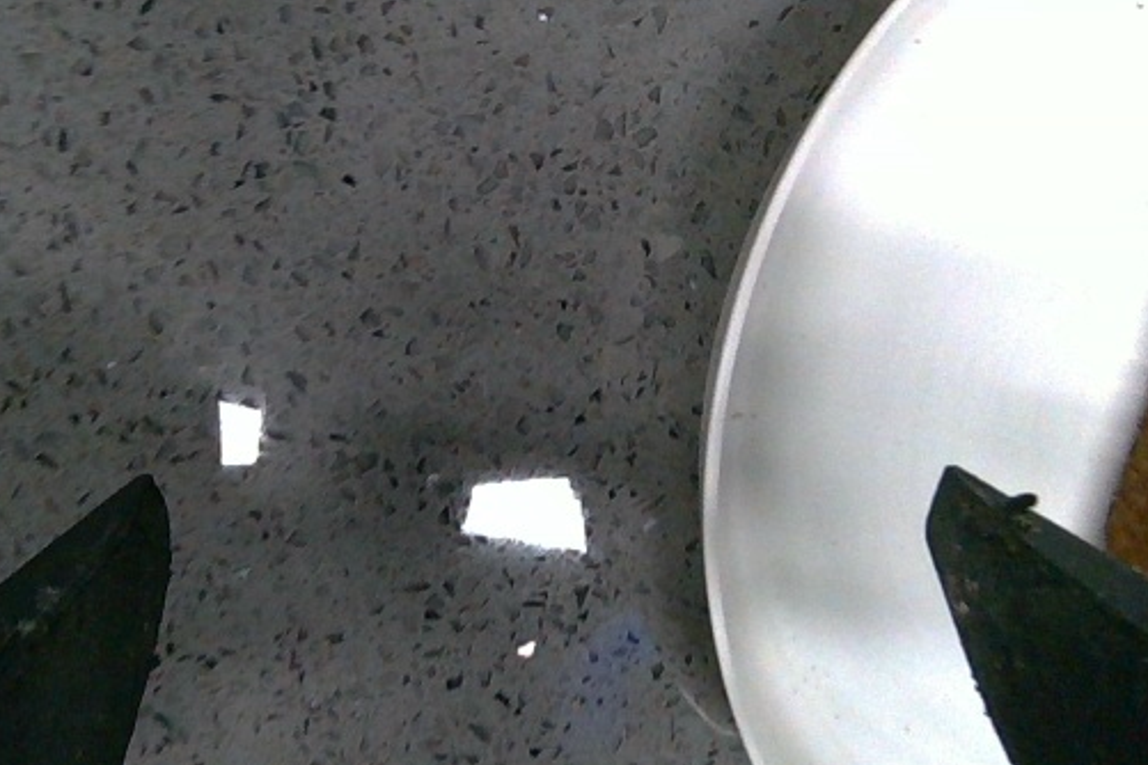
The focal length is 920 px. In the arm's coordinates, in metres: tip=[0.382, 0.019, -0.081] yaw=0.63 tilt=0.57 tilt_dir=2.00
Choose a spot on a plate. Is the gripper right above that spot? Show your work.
Plate: at (963, 271)
Spot straight below the gripper: (502, 474)
Error right in the picture ≈ 0.068 m
Error up in the picture ≈ 0.030 m
Picture right, in the arm's axes = (cos(yaw), sin(yaw)) = (cos(0.63), sin(0.63)) = (0.808, 0.589)
Picture up, in the arm's axes = (-sin(yaw), cos(yaw)) = (-0.589, 0.808)
Move = error right × picture right + error up × picture up = 0.068 × (0.808, 0.589) + 0.030 × (-0.589, 0.808) = (0.037, 0.064) m
Goal = tip + move = (0.382, 0.019) + (0.037, 0.064) = (0.419, 0.083) m
Length of the move = √(0.037² + 0.064²) = 0.074 m
Lined up (within 0.02 m)? 0.074 ≥ 0.02, so no
